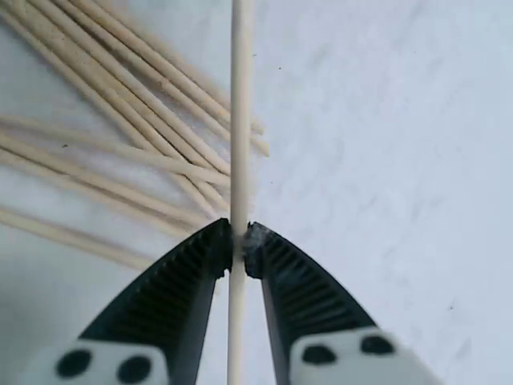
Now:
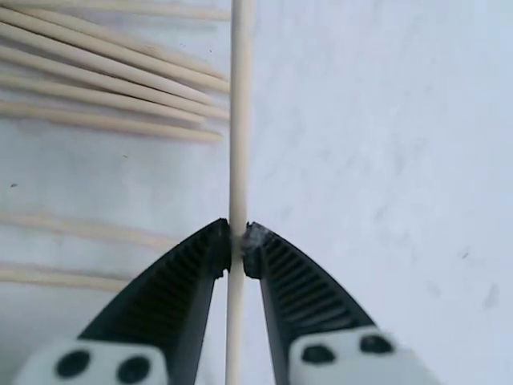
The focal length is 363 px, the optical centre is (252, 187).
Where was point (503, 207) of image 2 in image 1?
[494, 274]
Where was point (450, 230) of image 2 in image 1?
[444, 284]
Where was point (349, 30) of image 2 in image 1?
[405, 81]
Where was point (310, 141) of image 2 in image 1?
[345, 173]
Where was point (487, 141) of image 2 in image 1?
[496, 212]
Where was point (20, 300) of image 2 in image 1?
[42, 256]
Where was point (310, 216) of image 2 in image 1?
[327, 242]
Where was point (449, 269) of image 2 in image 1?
[434, 318]
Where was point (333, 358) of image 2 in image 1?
on the gripper
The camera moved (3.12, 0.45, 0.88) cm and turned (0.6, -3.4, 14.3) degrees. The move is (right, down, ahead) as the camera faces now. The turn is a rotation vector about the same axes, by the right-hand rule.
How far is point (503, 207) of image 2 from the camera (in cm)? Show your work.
Same point in image 1: (494, 274)
Lens distortion: small
With the camera's turn undone = (494, 274) rotated by (-0.6, 3.4, -14.3) degrees = (542, 214)
Shift in x = 542 - 503 = 39 px
Pixels from centre = 542 - 252 = 290 px
Depth = (focal length × move right - pixels from centre × move ahead) / shift = (363 × 3.12 - 290 × 0.88) / 39 = (1132.56 - 255.2) / 39 = 877.36 / 39 = 22.5 cm
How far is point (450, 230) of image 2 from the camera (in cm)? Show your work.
Same point in image 1: (444, 284)
Lens distortion: small
With the camera's turn undone = (444, 284) rotated by (-0.6, 3.4, -14.3) degrees = (492, 236)
Shift in x = 492 - 450 = 42 px
Pixels from centre = 492 - 252 = 240 px
Depth = (focal length × move right - pixels from centre × move ahead) / shift = (363 × 3.12 - 240 × 0.88) / 42 = (1132.56 - 211.2) / 42 = 921.36 / 42 = 21.9 cm
